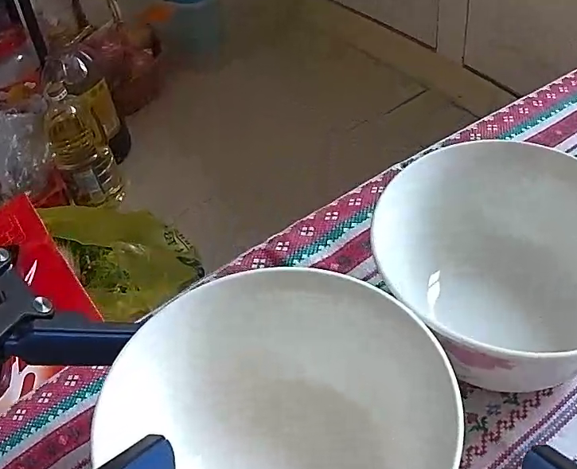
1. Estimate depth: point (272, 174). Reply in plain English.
Looking through the camera, point (272, 174) is about 119.1 cm away.
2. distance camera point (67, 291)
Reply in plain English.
The distance between the camera and point (67, 291) comes out to 47.1 cm.
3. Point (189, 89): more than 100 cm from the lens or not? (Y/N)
Y.
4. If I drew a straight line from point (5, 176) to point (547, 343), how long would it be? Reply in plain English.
The distance from point (5, 176) to point (547, 343) is 100.9 cm.
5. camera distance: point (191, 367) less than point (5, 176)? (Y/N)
Y.
